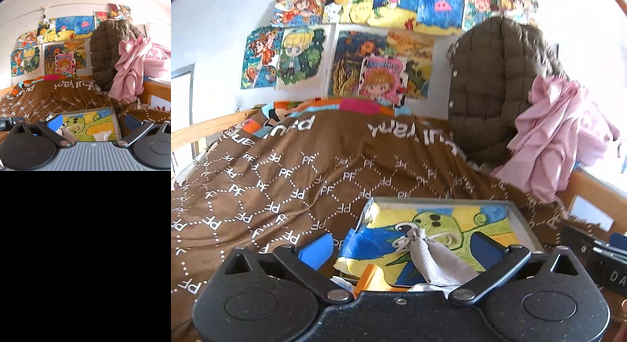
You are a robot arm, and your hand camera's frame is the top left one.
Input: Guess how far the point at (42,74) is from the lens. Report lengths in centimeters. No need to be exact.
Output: Approx. 118cm
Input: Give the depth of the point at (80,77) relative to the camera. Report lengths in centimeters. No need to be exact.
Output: Approx. 118cm
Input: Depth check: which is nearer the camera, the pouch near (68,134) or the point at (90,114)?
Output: The pouch near (68,134)
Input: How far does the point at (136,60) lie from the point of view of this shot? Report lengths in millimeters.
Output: Approx. 456mm
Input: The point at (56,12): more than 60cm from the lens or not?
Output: Yes
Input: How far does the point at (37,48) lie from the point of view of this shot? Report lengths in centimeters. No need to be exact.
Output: Approx. 112cm
